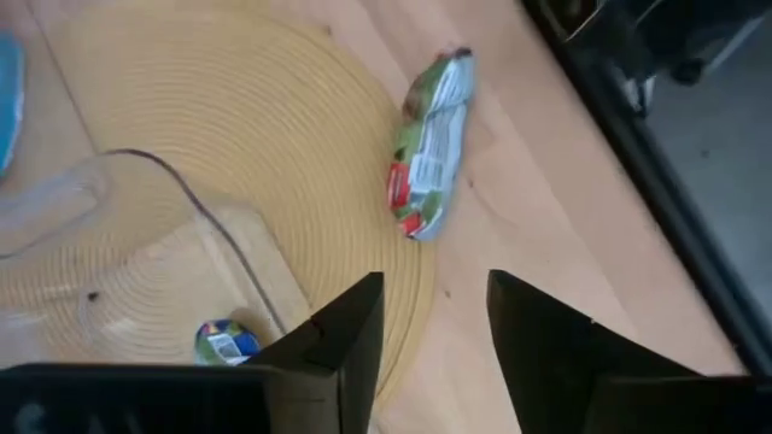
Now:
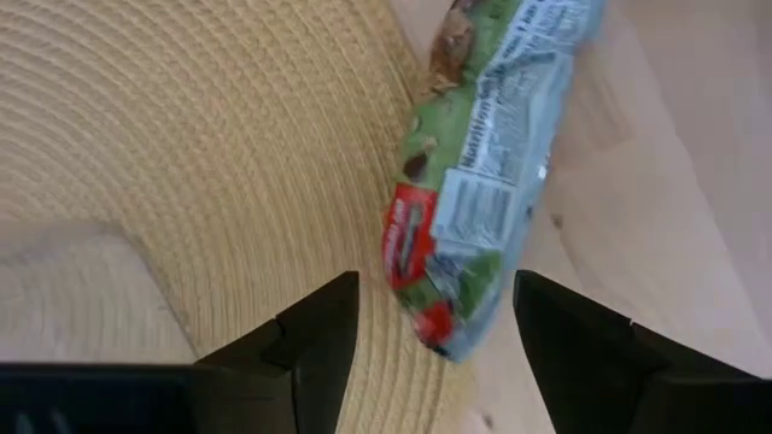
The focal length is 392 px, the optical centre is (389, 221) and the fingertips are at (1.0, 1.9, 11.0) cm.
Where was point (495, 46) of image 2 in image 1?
[430, 103]
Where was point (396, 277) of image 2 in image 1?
[393, 204]
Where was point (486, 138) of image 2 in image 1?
[429, 141]
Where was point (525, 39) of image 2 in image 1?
[441, 99]
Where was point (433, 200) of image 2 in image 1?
[408, 168]
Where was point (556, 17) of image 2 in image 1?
[452, 90]
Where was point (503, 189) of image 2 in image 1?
[439, 163]
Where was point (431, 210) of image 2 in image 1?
[407, 172]
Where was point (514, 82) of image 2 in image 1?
[440, 118]
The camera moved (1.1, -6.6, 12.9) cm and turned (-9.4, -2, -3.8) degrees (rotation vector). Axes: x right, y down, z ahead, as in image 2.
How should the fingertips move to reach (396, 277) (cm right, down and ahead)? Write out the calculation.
Match in image 1: (393, 204)
Lens distortion: small
Corrected for the turn = (393, 204) rotated by (9.4, 2, 3.8) degrees = (410, 139)
Parallax in y = 139 - 277 = -138 px
Pixels from centre = 139 - 221 = -82 px
Depth = (focal length * move down - pixels from centre * move ahead) / parallax = (392 * (-6.6) - (-82) * 12.9) / (-138) = (-2587.2 - (-1057.8)) / (-138) = -1529.4 / (-138) = 11.1 cm
Right of the camera = (x - centre x) * depth / focal length = (396 - 389) * 11.1 / 392 = 0.2 cm
Down from the camera = (y - centre y) * depth / focal length = (277 - 221) * 11.1 / 392 = 1.6 cm
Offset = (right, down, depth) - fingertips = (0.2, 1.6, 11.1) - (1.0, 1.9, 11.0) = (-0.8, -0.3, 0.1) cm
Would closing now pinch that exact spot? yes
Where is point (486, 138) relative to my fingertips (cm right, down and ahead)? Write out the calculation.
Match in image 1: (429, 141)
Lens distortion: small
Corrected for the turn = (429, 141) rotated by (9.4, 2, 3.8) degrees = (453, 74)
Parallax in y = 74 - 138 = -64 px
Pixels from centre = 74 - 221 = -147 px
Depth = (focal length * move down - pixels from centre * move ahead) / parallax = (392 * (-6.6) - (-147) * 12.9) / (-64) = (-2587.2 - (-1896.3)) / (-64) = -690.9 / (-64) = 10.8 cm
Right of the camera = (x - centre x) * depth / focal length = (486 - 389) * 10.8 / 392 = 2.7 cm
Down from the camera = (y - centre y) * depth / focal length = (138 - 221) * 10.8 / 392 = -2.3 cm
Offset = (right, down, depth) - fingertips = (2.7, -2.3, 10.8) - (1.0, 1.9, 11.0) = (1.7, -4.2, -0.2) cm
Would closing now pinch that exact spot? no
